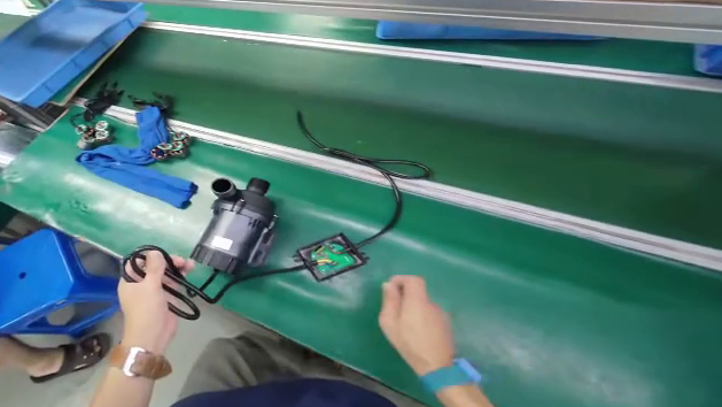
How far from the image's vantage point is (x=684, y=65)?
3.224 ft

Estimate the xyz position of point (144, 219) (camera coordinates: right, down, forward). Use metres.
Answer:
(-0.444, 0.066, 0.705)

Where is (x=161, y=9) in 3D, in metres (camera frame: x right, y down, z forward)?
(-0.597, -0.828, 0.919)

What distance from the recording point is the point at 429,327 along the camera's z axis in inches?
21.32

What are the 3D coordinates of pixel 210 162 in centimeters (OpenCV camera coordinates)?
(-31.8, -10.7, 76.1)

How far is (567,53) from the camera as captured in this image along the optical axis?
0.949 m

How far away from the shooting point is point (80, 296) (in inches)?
38.24

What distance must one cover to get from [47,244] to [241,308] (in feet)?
2.650

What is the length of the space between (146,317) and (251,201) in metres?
0.286

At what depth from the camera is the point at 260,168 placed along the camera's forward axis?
768 millimetres

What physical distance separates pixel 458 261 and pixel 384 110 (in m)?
0.404

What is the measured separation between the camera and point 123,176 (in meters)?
0.713

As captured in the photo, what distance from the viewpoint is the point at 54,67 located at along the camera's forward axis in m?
0.710

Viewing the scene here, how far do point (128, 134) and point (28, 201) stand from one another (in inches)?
12.98

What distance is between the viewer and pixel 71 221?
0.679 m

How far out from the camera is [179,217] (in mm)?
717

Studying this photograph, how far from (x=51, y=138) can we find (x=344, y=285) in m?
0.859

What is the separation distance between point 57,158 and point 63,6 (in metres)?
0.803
